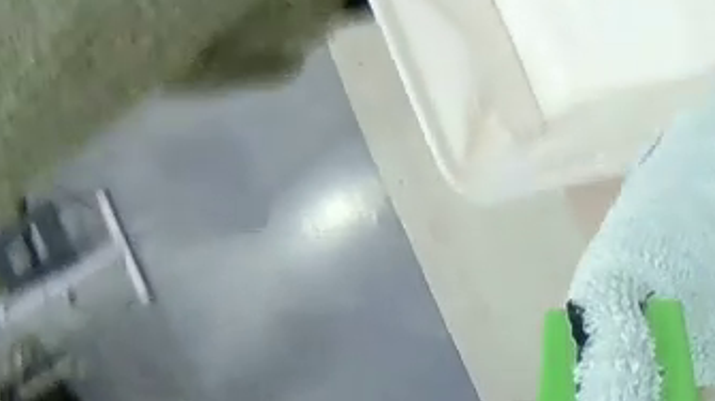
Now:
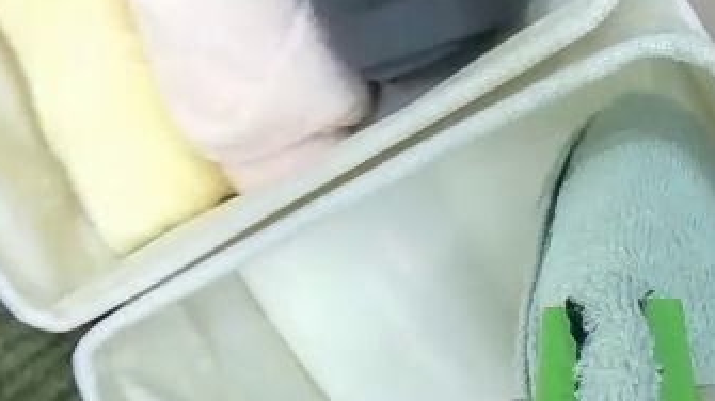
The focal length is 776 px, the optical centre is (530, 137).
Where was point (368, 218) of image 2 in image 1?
out of view
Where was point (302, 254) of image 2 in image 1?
out of view
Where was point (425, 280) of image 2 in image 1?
out of view
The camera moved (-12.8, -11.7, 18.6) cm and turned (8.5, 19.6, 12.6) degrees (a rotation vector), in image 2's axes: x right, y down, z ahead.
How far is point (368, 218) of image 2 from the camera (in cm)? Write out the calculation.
In image 1: out of view, so can't triangulate
Depth ≈ 38.1 cm
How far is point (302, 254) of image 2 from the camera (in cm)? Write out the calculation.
In image 1: out of view, so can't triangulate
Depth ≈ 38.9 cm
